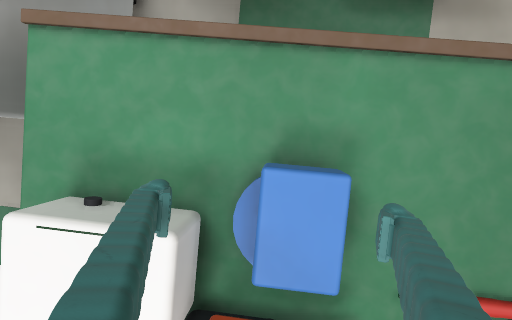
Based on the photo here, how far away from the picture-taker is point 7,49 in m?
0.725

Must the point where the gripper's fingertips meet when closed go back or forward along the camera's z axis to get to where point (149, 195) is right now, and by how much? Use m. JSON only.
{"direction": "back", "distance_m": 0.044}

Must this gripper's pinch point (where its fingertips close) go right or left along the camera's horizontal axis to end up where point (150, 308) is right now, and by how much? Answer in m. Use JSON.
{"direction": "left", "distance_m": 0.162}

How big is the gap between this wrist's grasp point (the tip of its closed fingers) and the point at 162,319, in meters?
0.261

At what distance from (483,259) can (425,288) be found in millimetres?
536

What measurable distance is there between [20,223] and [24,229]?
0.034 feet

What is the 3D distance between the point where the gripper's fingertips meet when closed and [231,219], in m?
0.285

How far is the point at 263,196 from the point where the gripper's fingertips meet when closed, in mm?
155

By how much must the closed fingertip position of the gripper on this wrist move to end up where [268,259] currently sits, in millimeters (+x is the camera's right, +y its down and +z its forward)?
(2, 93, 159)

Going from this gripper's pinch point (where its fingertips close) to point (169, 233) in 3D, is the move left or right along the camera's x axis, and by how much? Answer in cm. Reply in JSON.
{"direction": "left", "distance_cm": 13.5}

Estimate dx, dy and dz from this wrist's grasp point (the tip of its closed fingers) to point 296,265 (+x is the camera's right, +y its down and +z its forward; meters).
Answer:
(0.043, 0.100, 0.157)

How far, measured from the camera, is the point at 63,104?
0.581 meters

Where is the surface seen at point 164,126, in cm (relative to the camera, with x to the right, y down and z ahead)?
(-16.6, -6.1, 56.9)

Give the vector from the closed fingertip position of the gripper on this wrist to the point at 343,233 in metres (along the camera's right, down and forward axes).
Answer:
(0.109, 0.052, 0.150)

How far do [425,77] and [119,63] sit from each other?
53.6 cm

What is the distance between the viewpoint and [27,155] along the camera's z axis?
593mm

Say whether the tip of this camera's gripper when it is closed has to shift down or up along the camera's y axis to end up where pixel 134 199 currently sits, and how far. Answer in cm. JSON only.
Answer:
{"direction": "up", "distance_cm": 2.3}

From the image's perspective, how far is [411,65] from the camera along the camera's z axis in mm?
530

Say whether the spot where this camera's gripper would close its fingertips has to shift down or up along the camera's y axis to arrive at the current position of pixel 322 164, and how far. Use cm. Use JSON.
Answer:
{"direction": "up", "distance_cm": 4.5}

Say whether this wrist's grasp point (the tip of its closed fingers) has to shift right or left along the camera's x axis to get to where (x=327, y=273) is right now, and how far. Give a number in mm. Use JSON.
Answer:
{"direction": "right", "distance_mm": 87}
